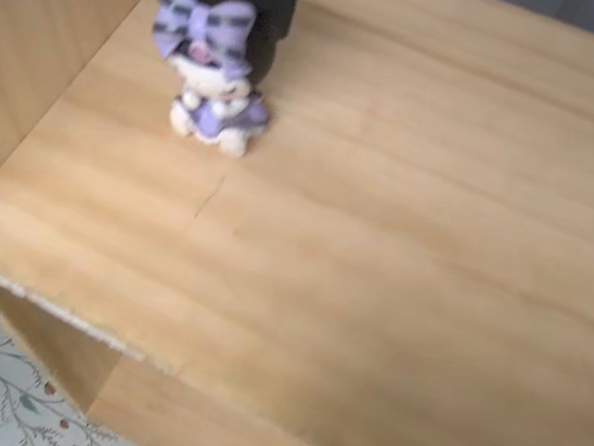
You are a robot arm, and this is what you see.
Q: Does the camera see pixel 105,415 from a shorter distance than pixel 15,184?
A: no
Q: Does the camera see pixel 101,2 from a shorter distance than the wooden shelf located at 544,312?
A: no
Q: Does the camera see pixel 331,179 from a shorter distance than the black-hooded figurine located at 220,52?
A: no
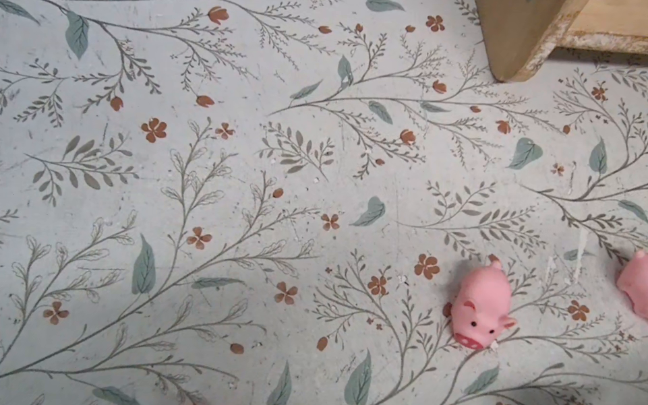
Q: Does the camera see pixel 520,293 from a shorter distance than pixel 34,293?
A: no
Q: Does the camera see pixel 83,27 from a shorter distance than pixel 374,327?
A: no
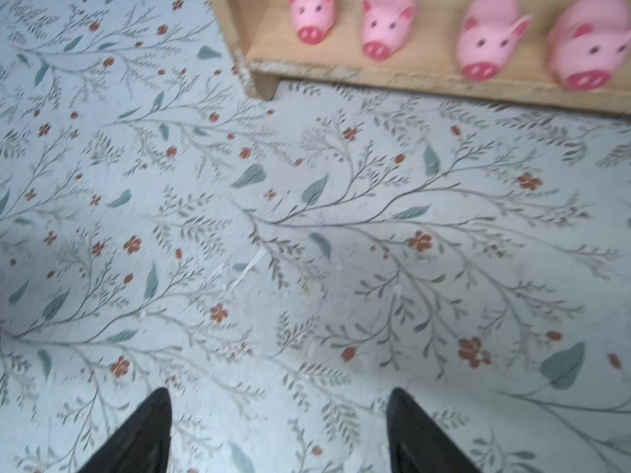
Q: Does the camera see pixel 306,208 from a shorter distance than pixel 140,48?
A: yes
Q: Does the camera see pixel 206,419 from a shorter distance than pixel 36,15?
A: yes
